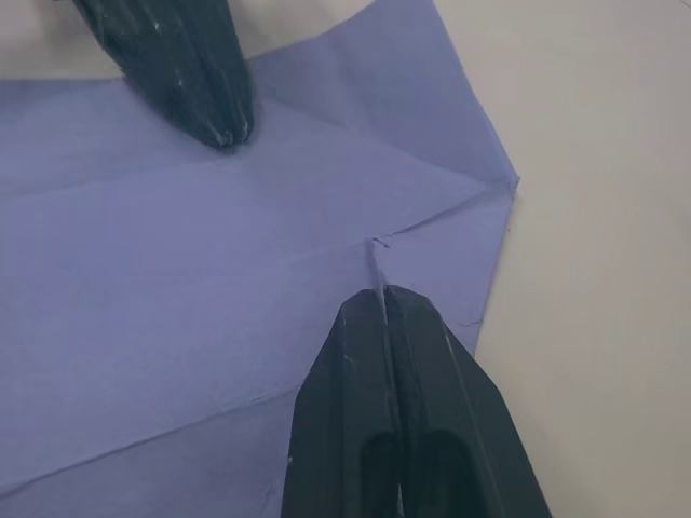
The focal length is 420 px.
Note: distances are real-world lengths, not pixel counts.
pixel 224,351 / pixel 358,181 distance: 5.8 centimetres
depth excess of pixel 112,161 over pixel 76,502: 4.0 centimetres
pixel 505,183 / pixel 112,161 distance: 11.1 centimetres
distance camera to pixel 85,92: 12.4 centimetres
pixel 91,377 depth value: 8.5 centimetres
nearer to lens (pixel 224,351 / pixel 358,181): pixel 224,351
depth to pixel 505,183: 12.2 centimetres
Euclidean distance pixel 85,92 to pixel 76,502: 10.9 centimetres
